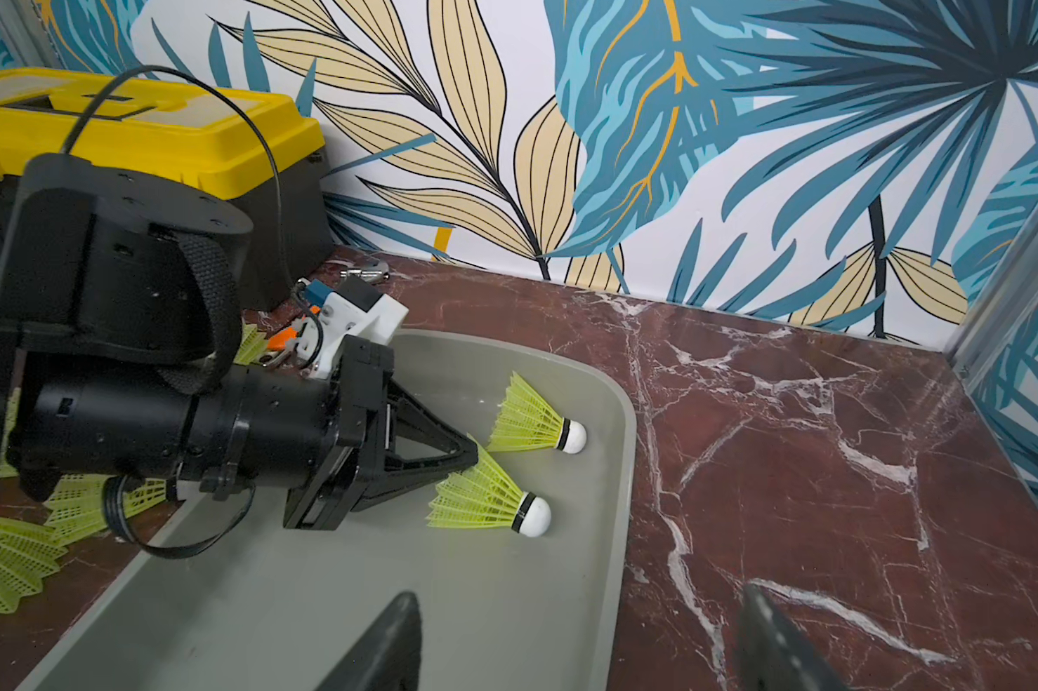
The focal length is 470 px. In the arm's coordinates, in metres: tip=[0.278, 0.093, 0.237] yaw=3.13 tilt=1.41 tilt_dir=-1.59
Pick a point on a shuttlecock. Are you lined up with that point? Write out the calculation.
Shuttlecock: at (491, 499)
Spot straight below the gripper: below the image
Error right in the image ≈ -0.049 m
Error up in the image ≈ 0.159 m
Image right, in the arm's axes = (cos(yaw), sin(yaw)) = (cos(3.13), sin(3.13)) = (-1.000, 0.012)
Image up, in the arm's axes = (-sin(yaw), cos(yaw)) = (-0.012, -1.000)
Move = error right · image right + error up · image up = -0.049 · (-1.000, 0.012) + 0.159 · (-0.012, -1.000) = (0.047, -0.160) m
Target = tip + move = (0.278, 0.093) + (0.047, -0.160) = (0.325, -0.067) m
Length of the move = √(0.047² + (-0.160)²) = 0.167 m
Lined up (within 0.02 m)? 0.167 ≥ 0.02, so no
